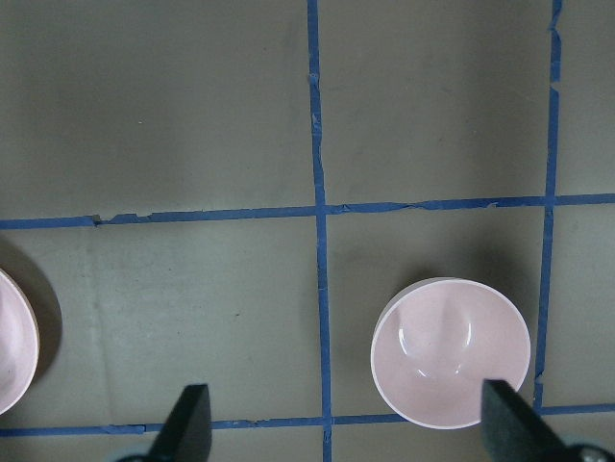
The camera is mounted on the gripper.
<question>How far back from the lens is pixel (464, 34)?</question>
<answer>about 429 mm</answer>
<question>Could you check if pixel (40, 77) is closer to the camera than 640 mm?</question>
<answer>yep</answer>
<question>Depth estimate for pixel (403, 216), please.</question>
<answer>about 461 mm</answer>
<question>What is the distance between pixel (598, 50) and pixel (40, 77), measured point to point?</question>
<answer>about 547 mm</answer>
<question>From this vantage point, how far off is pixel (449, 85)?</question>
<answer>about 437 mm</answer>
